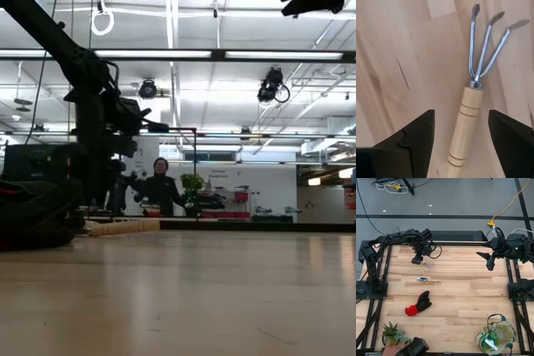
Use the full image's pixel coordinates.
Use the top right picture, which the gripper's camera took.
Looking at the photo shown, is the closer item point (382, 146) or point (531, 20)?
point (382, 146)

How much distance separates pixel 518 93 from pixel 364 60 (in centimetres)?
14.7

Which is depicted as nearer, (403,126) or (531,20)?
(531,20)

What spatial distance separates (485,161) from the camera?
0.167m

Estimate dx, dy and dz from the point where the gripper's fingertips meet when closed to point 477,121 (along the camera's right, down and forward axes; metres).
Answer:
(0.020, 0.012, 0.048)

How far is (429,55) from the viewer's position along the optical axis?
5.70 inches

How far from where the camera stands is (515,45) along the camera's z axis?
5.58 inches

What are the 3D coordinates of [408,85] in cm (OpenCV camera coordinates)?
(-3.4, -0.3, 15.1)

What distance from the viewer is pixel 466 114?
0.143m

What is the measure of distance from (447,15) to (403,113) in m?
0.099

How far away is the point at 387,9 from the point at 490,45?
0.095m

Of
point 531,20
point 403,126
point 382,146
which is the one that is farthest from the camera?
point 403,126

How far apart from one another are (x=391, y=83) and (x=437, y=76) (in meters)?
0.044

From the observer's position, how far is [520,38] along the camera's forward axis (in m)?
0.140

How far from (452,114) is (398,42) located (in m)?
0.083

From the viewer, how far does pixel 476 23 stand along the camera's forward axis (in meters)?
0.138

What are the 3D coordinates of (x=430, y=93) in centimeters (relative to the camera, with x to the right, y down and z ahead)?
(-1.3, 0.4, 15.2)

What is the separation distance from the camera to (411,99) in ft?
0.504

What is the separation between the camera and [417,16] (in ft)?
0.452

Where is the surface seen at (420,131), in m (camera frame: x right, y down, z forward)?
(-0.011, 0.020, 0.074)

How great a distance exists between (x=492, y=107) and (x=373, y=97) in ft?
0.377

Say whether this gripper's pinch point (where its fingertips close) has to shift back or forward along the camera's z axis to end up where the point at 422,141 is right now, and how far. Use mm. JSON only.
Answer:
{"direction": "back", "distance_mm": 33}

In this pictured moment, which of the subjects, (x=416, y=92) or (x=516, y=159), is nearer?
(x=516, y=159)

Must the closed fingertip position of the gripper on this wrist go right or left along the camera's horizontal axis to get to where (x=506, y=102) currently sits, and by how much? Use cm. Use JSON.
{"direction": "right", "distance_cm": 4.7}

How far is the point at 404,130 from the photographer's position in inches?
2.96

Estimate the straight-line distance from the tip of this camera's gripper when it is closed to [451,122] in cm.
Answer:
5.1

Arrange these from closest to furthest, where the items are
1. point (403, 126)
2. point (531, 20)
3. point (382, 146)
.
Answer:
point (382, 146) < point (531, 20) < point (403, 126)
